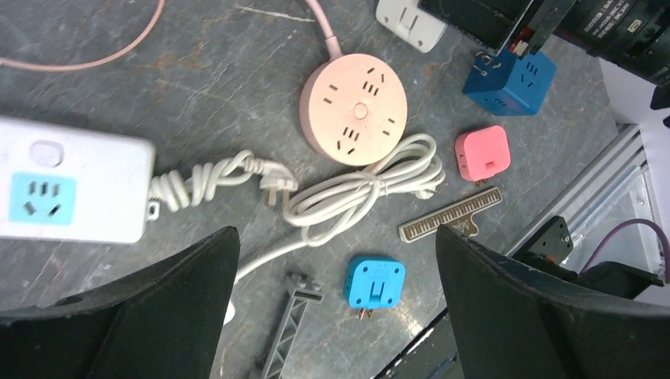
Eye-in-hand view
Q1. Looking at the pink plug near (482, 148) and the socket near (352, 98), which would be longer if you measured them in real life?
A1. socket

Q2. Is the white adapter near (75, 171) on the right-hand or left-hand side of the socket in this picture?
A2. left

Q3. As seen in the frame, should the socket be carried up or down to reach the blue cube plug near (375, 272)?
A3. down

